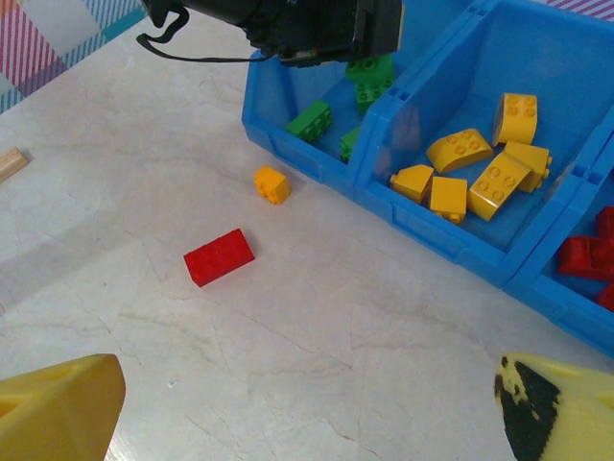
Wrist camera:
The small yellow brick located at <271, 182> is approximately 4 cm in width.
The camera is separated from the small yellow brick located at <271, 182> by 39 cm.
